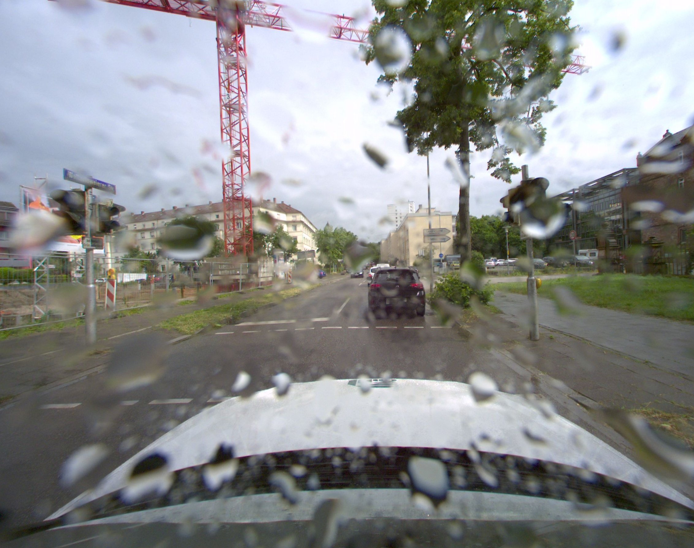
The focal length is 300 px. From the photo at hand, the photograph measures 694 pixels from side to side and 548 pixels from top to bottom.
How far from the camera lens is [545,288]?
12442 millimetres

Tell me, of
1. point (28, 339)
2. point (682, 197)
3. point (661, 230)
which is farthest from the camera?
point (661, 230)

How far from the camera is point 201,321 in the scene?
9075 mm

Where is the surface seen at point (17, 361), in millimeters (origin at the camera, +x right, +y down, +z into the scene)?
(-5557, 1452, 5491)

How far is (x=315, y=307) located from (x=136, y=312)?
6.53 m

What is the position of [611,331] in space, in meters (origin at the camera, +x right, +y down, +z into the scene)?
(4.86, 1.05, 5.13)

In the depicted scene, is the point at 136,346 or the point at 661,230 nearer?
the point at 136,346

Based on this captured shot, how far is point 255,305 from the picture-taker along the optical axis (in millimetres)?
12541

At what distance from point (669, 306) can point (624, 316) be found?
1.17 m

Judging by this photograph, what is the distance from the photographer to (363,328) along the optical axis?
8671 millimetres

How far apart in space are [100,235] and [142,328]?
118 inches

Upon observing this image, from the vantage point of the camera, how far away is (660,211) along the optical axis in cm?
4371

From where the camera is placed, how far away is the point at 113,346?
21.3 ft

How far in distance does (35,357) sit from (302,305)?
27.2 ft

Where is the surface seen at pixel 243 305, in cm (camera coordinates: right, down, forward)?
(-411, 126, 1232)

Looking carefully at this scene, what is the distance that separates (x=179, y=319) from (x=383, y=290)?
20.1 ft

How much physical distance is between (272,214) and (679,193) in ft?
247

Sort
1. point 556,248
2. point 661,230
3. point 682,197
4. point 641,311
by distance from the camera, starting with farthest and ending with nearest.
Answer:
point 556,248
point 661,230
point 682,197
point 641,311

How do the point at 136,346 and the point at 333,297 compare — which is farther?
the point at 333,297

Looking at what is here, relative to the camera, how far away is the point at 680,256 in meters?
13.6

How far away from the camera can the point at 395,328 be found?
28.2 feet

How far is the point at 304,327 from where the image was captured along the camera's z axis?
7.93 meters

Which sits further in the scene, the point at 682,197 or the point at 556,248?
the point at 556,248
